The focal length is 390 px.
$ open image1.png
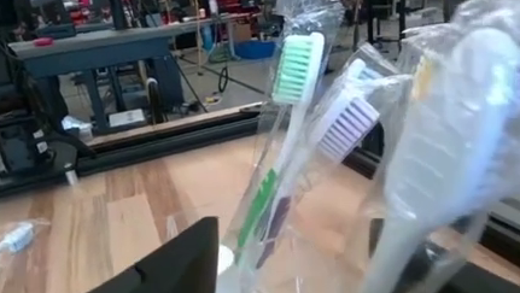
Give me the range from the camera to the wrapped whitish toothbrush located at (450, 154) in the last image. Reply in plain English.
Close to 6.9 cm.
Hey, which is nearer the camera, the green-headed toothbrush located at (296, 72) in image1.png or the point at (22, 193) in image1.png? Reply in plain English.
The green-headed toothbrush located at (296, 72) in image1.png is the nearer one.
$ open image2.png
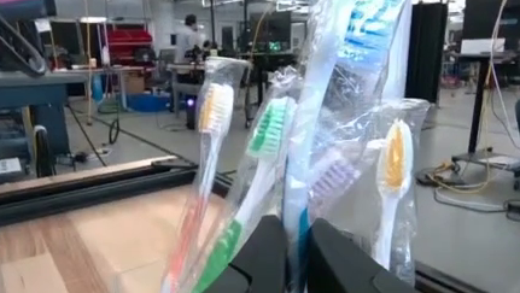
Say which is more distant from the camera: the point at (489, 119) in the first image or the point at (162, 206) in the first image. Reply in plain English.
I'd go with the point at (162, 206) in the first image.
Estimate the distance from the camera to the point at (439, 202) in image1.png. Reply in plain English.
Looks like 7.0 cm.
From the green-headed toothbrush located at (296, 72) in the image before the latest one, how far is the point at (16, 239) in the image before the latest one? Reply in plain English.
approx 34.3 cm
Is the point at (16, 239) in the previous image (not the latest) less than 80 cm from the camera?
yes
